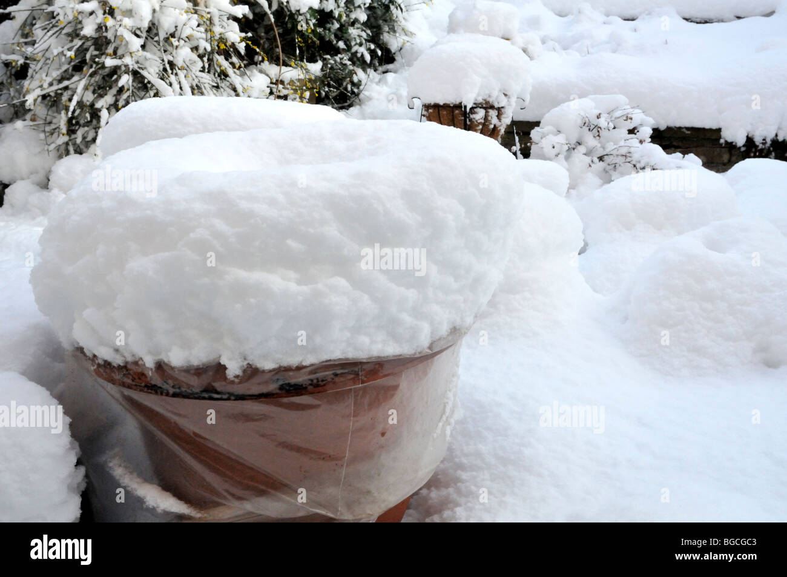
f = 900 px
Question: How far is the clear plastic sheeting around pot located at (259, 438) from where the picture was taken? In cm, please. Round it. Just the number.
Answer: 101

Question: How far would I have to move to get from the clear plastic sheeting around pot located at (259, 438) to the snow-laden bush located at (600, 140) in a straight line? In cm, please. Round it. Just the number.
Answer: 275

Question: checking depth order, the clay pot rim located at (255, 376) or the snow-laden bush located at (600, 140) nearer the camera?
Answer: clay pot rim

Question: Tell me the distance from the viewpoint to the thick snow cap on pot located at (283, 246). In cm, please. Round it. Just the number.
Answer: 95

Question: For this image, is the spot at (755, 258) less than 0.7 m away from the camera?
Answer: Nope

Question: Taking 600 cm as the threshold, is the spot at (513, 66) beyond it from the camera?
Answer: Nope

